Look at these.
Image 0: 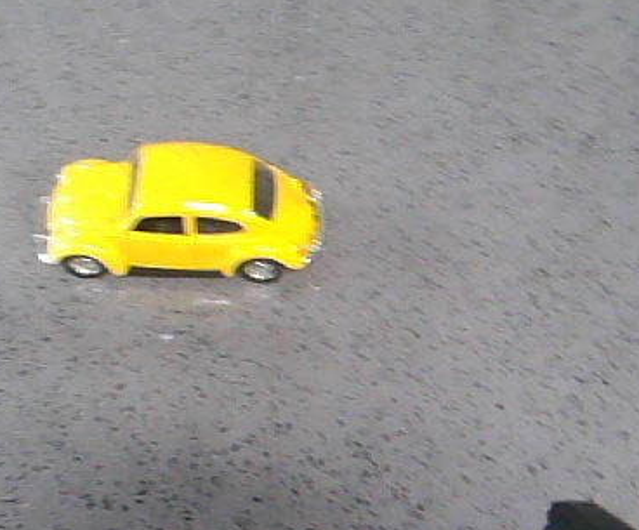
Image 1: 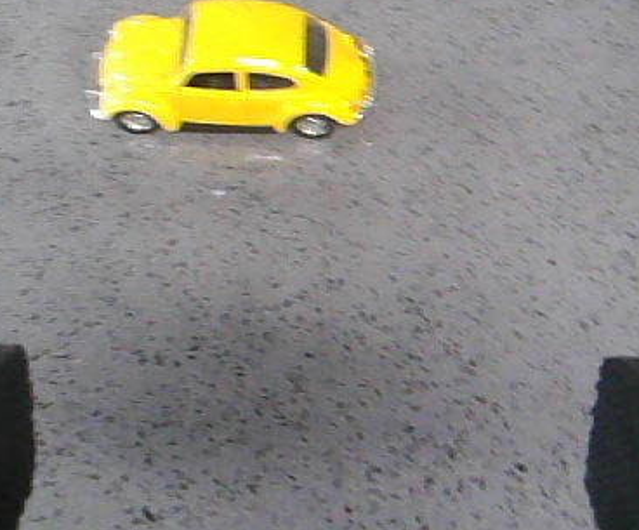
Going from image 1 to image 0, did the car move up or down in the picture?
down

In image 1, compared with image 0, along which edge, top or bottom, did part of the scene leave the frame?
top

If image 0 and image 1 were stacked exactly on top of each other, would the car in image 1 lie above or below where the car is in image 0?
above

